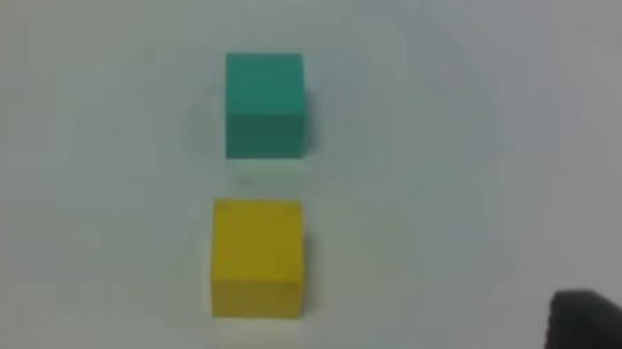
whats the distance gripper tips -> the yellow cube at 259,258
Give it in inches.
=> 9.5 inches
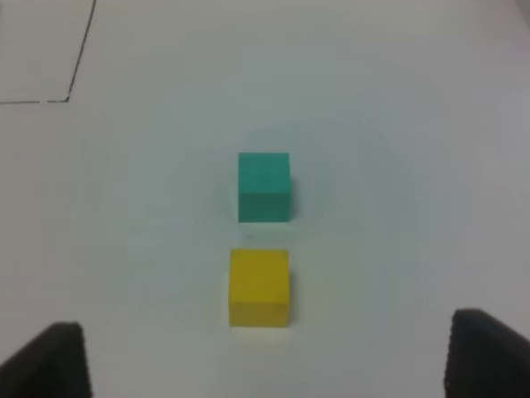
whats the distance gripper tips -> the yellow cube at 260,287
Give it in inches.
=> 9.5 inches
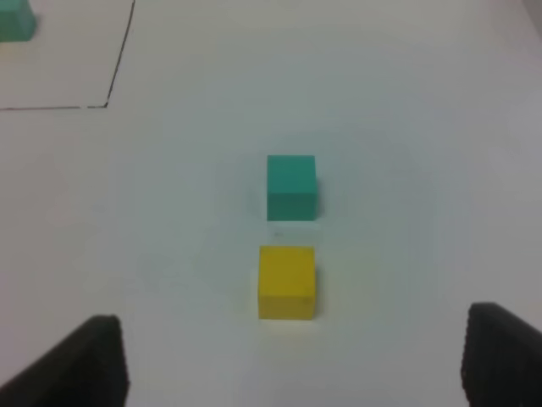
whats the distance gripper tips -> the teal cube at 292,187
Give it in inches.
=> 11.6 inches
